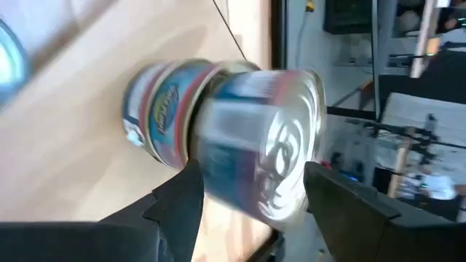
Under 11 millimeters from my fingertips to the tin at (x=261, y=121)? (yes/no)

No.

